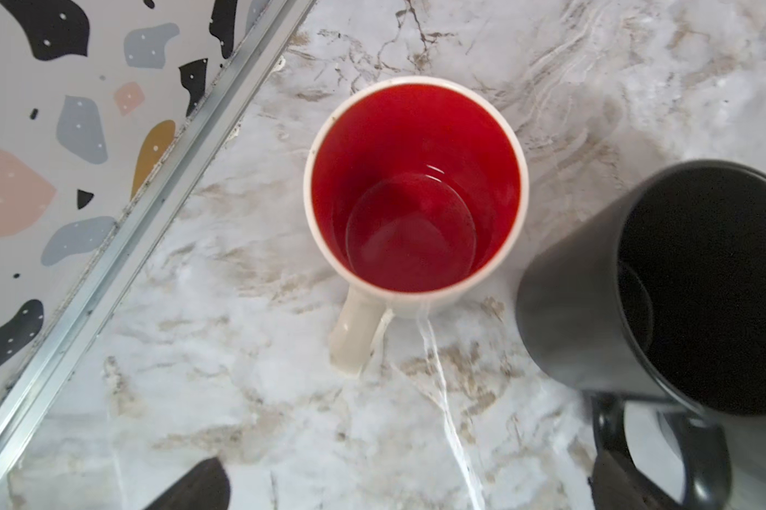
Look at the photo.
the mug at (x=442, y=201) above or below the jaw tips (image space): above
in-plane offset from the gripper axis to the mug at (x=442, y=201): 17 millimeters to the right, 22 millimeters up
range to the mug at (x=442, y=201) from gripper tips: 148 millimeters
